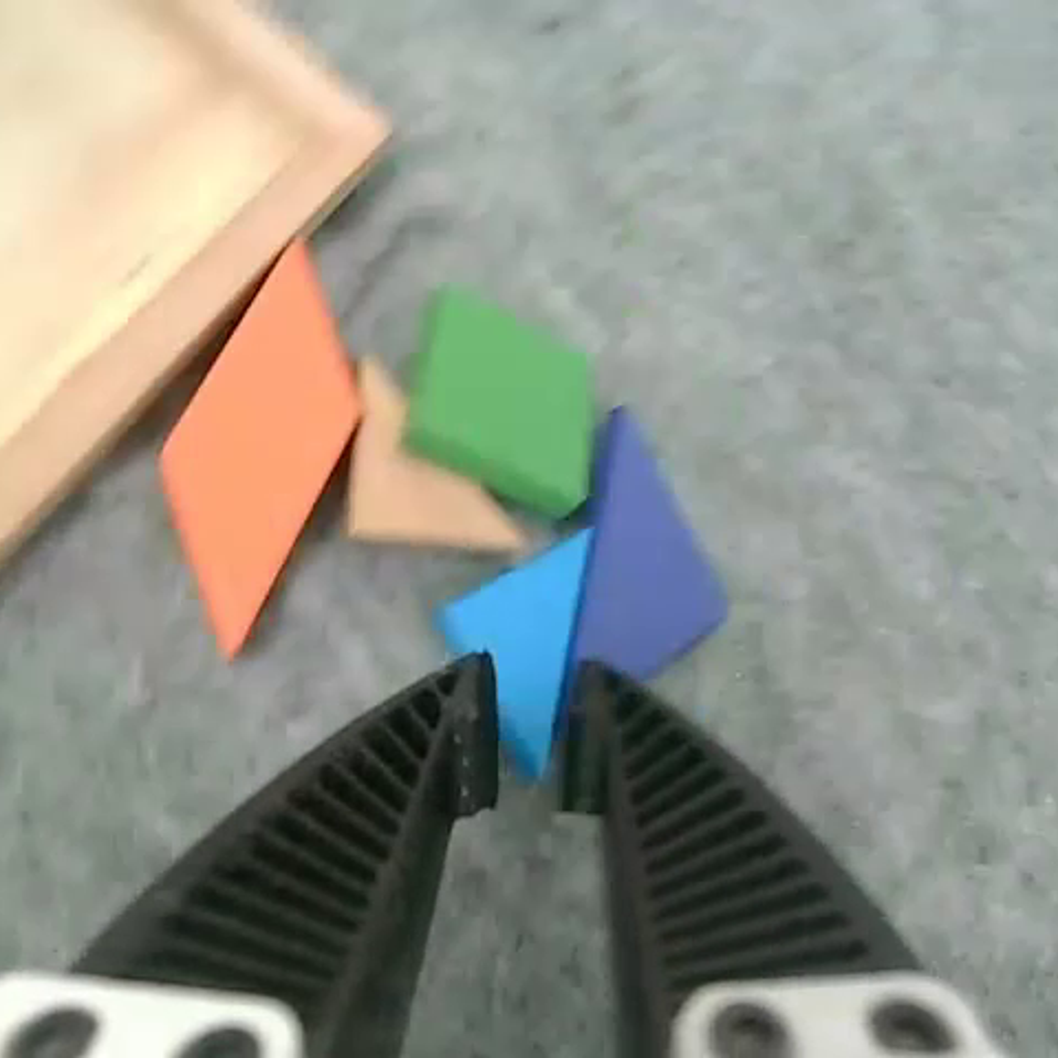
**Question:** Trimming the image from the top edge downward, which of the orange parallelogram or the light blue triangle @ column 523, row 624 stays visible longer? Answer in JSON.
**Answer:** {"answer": "the light blue triangle"}

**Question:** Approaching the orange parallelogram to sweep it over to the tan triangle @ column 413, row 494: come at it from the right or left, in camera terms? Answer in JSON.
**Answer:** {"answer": "left"}

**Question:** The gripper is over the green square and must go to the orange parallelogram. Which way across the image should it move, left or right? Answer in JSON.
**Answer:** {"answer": "left"}

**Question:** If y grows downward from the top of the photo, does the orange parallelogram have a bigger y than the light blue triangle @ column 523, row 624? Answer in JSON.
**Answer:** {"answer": "no"}

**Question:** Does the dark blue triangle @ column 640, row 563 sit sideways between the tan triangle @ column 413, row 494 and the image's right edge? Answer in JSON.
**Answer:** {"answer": "yes"}

